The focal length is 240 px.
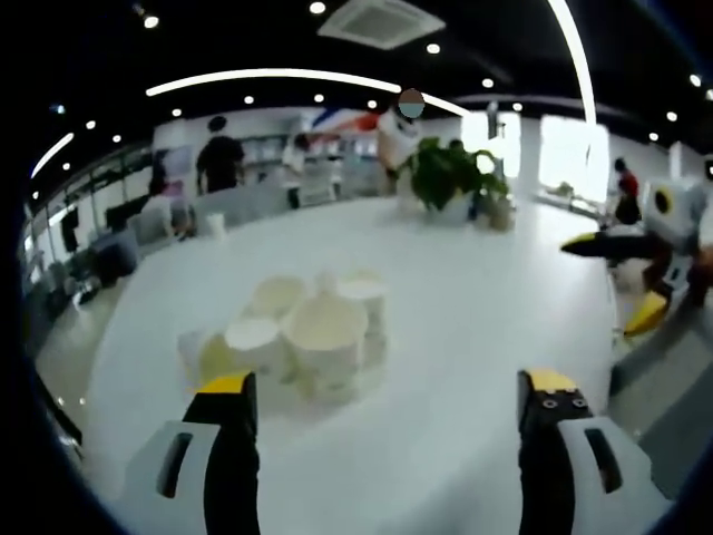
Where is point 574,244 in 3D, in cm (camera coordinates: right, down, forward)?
(26.8, -4.0, 24.1)

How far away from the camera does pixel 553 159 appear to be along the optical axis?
3.54 m

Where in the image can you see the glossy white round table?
(468, 323)

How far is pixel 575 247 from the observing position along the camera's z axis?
0.24m

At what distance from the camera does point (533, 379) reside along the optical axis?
3.05 inches

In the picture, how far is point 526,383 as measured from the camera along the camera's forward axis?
79 mm

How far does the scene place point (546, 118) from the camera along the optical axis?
10.796 ft

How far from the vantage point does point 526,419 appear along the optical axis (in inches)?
2.50

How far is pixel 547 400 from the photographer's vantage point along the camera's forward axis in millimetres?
60

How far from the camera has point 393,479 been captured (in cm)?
12.8
